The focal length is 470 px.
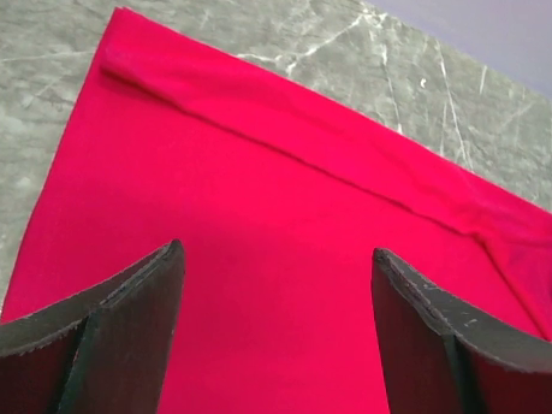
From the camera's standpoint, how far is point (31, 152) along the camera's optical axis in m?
0.33

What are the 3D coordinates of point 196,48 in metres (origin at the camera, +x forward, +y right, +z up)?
(0.417, -0.070, 0.140)

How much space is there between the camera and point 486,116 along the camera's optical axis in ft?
1.99

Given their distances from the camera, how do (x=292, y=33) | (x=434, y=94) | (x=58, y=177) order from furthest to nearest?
(x=434, y=94), (x=292, y=33), (x=58, y=177)

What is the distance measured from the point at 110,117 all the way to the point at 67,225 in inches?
3.63

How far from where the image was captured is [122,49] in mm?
377

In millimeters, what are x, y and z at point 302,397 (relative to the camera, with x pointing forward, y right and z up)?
(355, 20, -143)

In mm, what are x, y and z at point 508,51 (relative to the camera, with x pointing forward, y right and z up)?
(633, 322, 216)

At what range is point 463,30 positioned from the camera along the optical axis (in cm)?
60.8

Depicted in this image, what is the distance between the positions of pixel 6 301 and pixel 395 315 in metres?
0.27

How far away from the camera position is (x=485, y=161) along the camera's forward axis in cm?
57.0

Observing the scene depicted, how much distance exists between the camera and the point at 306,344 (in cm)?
37.1

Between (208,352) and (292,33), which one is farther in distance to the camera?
(292,33)

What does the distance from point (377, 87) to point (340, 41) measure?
66mm

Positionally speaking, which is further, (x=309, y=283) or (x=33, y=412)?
(x=309, y=283)

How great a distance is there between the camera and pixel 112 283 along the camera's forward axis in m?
0.11

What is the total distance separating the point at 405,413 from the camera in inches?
4.09

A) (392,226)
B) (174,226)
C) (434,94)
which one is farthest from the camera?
(434,94)

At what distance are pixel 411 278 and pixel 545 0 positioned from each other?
60.1 cm

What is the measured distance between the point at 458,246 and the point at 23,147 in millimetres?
410

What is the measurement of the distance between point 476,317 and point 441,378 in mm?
18

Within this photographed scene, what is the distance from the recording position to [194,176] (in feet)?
1.25
